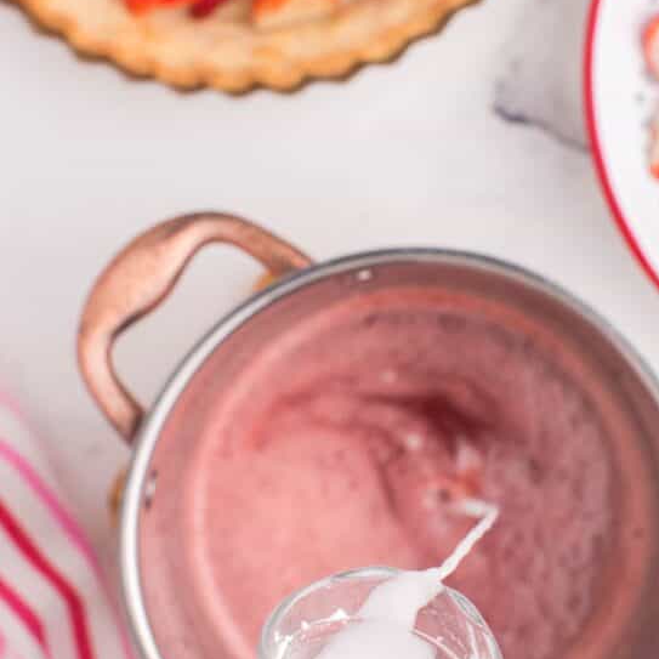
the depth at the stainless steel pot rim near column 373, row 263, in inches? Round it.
28 inches.
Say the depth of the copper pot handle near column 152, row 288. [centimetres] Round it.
70 centimetres.
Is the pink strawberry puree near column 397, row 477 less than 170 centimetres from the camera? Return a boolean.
True
